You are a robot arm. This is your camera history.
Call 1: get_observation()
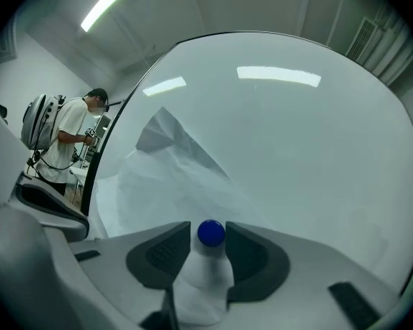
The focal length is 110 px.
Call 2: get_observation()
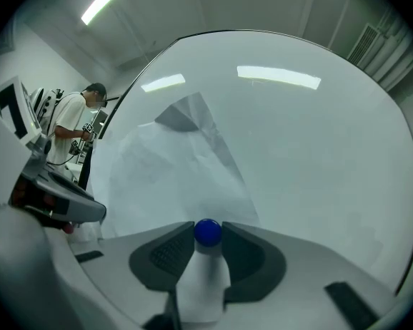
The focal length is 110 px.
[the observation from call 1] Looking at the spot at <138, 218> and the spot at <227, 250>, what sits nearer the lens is the spot at <227, 250>.
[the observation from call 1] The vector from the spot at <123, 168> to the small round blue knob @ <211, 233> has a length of 18.2 cm.
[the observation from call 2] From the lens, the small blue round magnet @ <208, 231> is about 10.9 cm away.
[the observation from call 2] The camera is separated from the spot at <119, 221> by 12.8 cm.
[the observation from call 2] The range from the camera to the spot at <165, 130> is 14.8 cm.
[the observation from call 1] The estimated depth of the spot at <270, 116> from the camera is 12.1 cm.
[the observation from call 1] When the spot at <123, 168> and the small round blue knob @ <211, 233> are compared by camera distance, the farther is the spot at <123, 168>.
